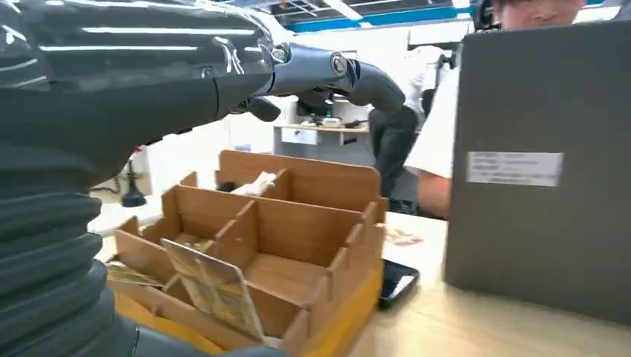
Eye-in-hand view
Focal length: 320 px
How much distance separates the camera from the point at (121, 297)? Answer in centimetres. around 22.8 centimetres
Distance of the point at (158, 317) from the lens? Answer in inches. around 8.3 inches
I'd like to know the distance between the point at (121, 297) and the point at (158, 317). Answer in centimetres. around 4.1 centimetres
